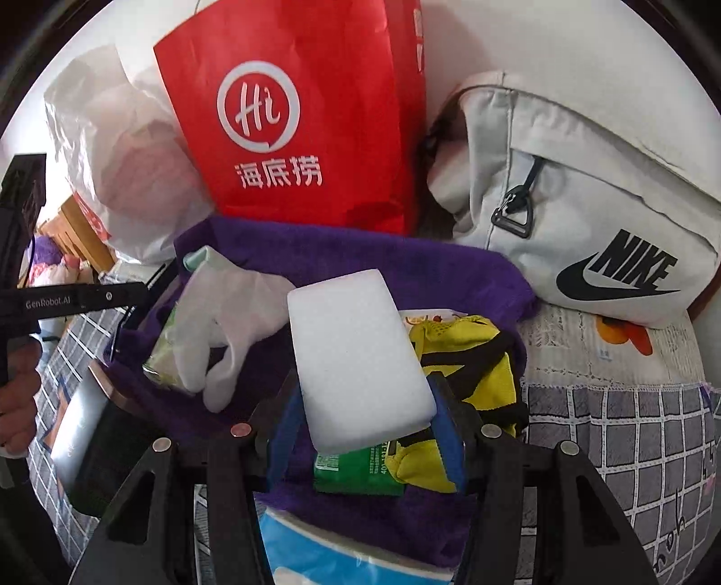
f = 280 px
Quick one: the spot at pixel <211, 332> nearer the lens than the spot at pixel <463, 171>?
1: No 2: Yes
2
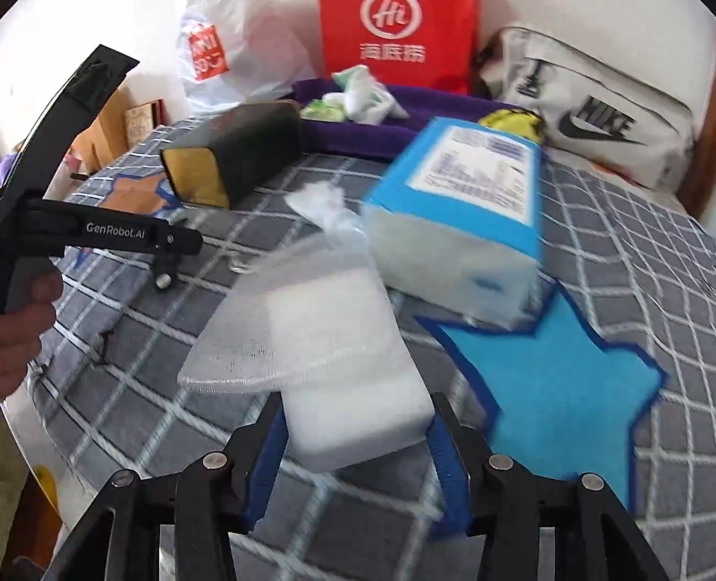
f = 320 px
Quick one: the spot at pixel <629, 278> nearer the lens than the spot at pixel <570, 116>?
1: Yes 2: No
1
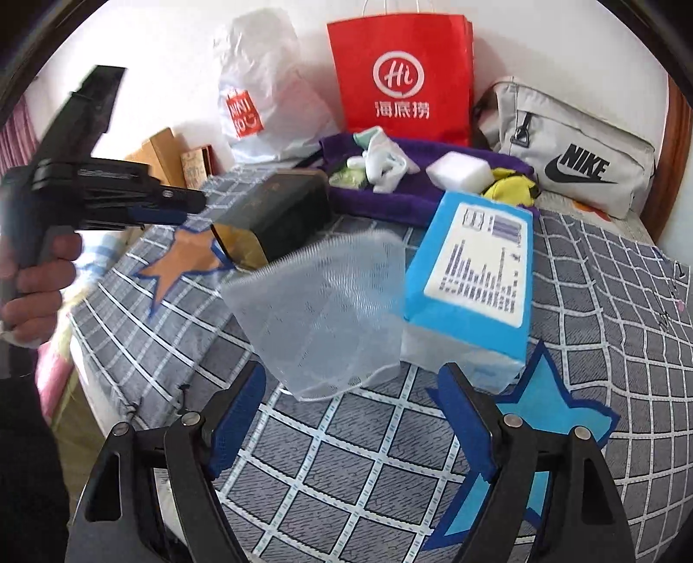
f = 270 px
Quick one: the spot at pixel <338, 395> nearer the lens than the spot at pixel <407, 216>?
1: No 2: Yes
2
